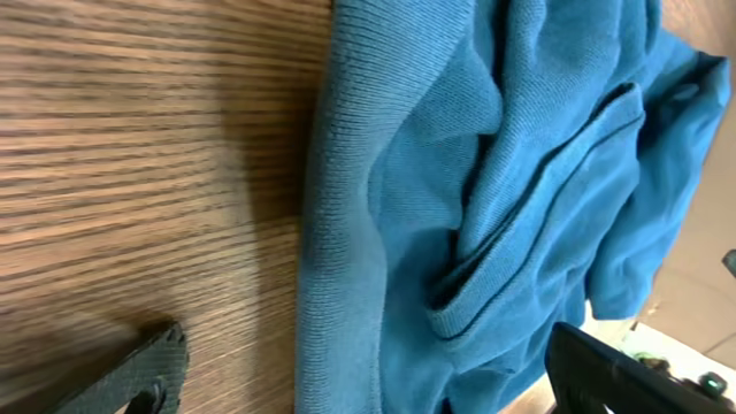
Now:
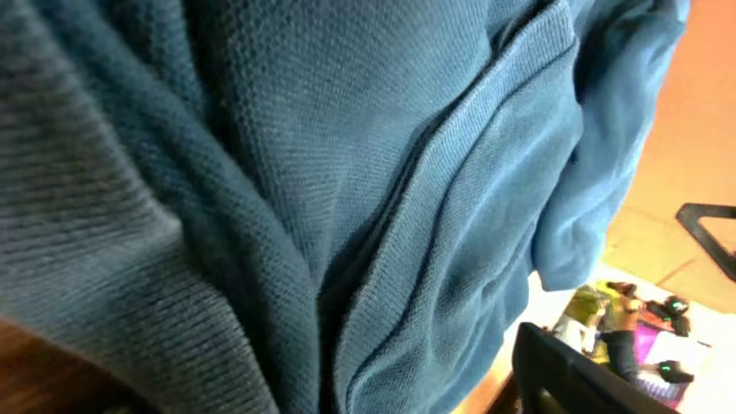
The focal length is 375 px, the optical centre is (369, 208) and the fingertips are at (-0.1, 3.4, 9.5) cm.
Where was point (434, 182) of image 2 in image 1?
[549, 188]
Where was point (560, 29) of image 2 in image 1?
[634, 105]
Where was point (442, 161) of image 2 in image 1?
[554, 177]
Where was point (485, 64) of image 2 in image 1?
[586, 122]
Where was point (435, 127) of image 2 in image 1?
[552, 155]
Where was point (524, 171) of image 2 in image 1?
[600, 199]
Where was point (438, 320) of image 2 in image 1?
[540, 282]
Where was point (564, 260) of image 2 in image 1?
[614, 292]
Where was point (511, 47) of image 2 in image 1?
[601, 114]
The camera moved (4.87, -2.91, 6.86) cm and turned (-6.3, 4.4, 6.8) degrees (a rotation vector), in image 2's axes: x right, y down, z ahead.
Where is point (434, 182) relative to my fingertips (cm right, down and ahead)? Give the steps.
In image 1: (549, 188)
Lens distortion: small
With the camera's turn undone = (549, 188) rotated by (6.3, -4.4, -6.8) degrees = (511, 128)
Disparity in x = 511 − 434 = 77 px
Pixels from centre = 511 − 369 = 142 px
Depth = (focal length × move right − pixels from centre × move ahead) ÷ disparity = (375 × 4.87 − 142 × 6.86) ÷ 77 = (1826.25 − 974.12) ÷ 77 = 852.13 ÷ 77 = 11.1 cm
Right of the camera = (x − centre x) × depth ÷ focal length = (434 − 369) × 11.1 ÷ 375 = 1.9 cm
Down from the camera = (y − centre y) × depth ÷ focal length = (182 − 208) × 11.1 ÷ 375 = -0.8 cm
Offset = (right, down, depth) − fingertips = (1.9, -0.8, 11.1) − (-0.1, 3.4, 9.5) = (2.0, -4.2, 1.6) cm
Between the fingers? no
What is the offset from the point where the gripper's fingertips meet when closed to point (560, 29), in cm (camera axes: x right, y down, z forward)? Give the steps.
In image 1: (634, 105)
Lens distortion: small
With the camera's turn undone = (634, 105) rotated by (6.3, -4.4, -6.8) degrees = (587, 36)
Disparity in x = 587 − 560 = 27 px
Pixels from centre = 587 − 369 = 218 px
Depth = (focal length × move right − pixels from centre × move ahead) ÷ disparity = (375 × 4.87 − 218 × 6.86) ÷ 27 = (1826.25 − 1495.48) ÷ 27 = 330.77 ÷ 27 = 12.3 cm
Right of the camera = (x − centre x) × depth ÷ focal length = (560 − 369) × 12.3 ÷ 375 = 6.3 cm
Down from the camera = (y − centre y) × depth ÷ focal length = (29 − 208) × 12.3 ÷ 375 = -5.9 cm
Offset = (right, down, depth) − fingertips = (6.3, -5.9, 12.3) − (-0.1, 3.4, 9.5) = (6.4, -9.3, 2.8) cm
Between the fingers? no
